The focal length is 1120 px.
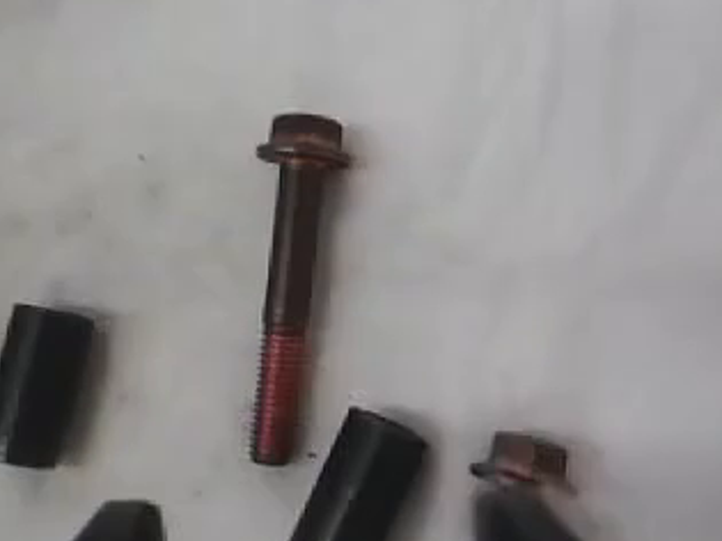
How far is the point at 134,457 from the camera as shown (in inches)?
9.52

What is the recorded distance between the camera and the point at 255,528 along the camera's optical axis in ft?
0.768

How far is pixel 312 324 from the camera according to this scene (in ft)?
0.784

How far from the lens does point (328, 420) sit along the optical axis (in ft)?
0.770

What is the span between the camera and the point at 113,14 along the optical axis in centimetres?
26.2

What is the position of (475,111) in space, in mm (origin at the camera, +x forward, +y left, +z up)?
(241, -24, 34)

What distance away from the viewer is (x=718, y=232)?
22.6 cm

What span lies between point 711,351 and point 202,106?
121 mm

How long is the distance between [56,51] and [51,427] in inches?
3.52

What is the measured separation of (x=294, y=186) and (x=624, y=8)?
7.8 centimetres

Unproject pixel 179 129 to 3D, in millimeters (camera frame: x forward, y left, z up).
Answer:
(253, 41, 32)

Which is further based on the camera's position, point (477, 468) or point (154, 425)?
point (154, 425)

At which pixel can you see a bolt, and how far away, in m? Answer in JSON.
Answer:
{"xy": [294, 285], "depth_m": 0.233}

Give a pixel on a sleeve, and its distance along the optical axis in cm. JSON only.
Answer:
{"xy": [356, 496], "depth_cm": 21.7}

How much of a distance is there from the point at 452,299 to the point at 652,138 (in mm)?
52

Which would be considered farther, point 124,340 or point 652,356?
point 124,340

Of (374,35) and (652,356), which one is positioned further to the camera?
(374,35)

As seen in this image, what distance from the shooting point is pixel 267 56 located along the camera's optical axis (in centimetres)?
25.3

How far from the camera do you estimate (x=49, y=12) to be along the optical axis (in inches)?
10.47
